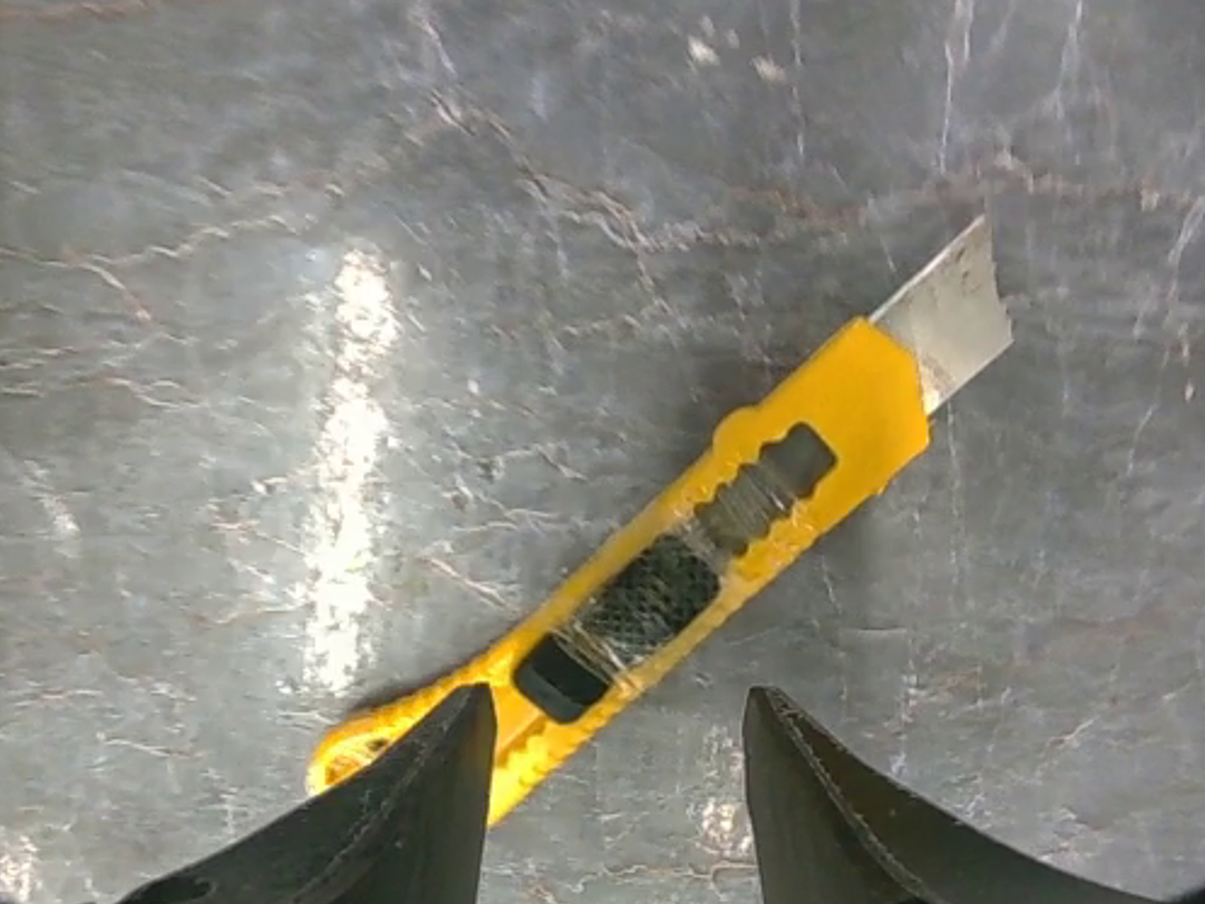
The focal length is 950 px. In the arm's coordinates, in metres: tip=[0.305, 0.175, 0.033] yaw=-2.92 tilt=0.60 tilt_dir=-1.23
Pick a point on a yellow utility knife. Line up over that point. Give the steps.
Yellow utility knife: pixel (794, 461)
Going straight down, the gripper lands at: (624, 680)
Error right in the picture ≈ 0.027 m
Error up in the picture ≈ 0.037 m
Picture right, in the arm's axes = (cos(yaw), sin(yaw)) = (cos(-2.92), sin(-2.92)) = (-0.976, -0.220)
Picture up, in the arm's axes = (-sin(yaw), cos(yaw)) = (0.220, -0.976)
Move = error right · picture right + error up · picture up = 0.027 · (-0.976, -0.220) + 0.037 · (0.220, -0.976) = (-0.018, -0.042) m
Target = tip + move = (0.305, 0.175) + (-0.018, -0.042) = (0.287, 0.133) m
Distance to move = √((-0.018)² + (-0.042)²) = 0.046 m
Already lined up (within 0.02 m)? 0.046 ≥ 0.02, so no
